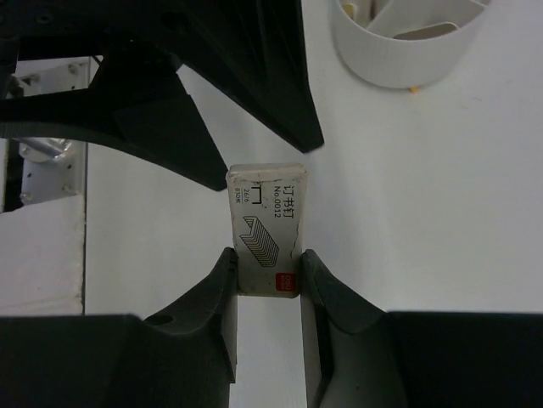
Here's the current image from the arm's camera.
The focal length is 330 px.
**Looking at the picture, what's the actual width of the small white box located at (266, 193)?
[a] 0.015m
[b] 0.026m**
b

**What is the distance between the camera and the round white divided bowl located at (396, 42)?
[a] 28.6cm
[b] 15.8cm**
a

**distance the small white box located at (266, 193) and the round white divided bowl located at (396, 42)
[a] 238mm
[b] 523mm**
a

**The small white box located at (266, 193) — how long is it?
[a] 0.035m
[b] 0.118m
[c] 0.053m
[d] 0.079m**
c

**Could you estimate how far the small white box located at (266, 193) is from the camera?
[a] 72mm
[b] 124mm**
b

